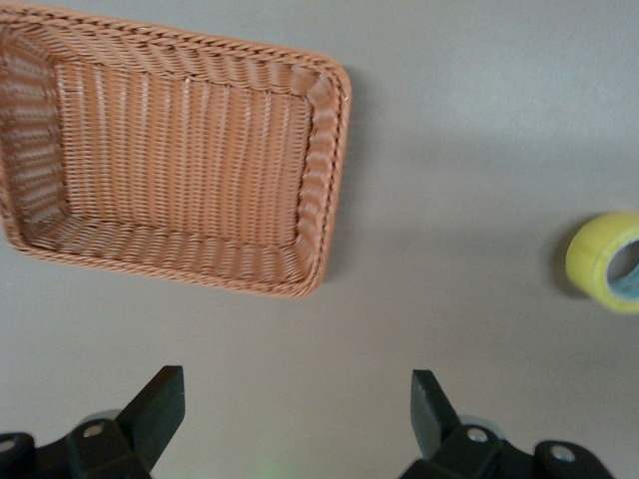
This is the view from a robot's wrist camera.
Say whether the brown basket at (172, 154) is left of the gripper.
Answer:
Yes
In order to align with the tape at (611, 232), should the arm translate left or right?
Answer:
right
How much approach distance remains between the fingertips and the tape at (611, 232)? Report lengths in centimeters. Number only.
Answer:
26.7
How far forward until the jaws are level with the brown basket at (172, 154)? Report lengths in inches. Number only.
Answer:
11.1
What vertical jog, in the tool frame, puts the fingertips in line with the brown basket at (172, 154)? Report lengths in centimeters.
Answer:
13.9 up
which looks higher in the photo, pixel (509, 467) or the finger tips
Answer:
The finger tips
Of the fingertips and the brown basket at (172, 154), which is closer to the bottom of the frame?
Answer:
The fingertips
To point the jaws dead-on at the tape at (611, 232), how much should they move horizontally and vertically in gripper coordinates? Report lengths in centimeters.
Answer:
33.0 right, then 5.2 up
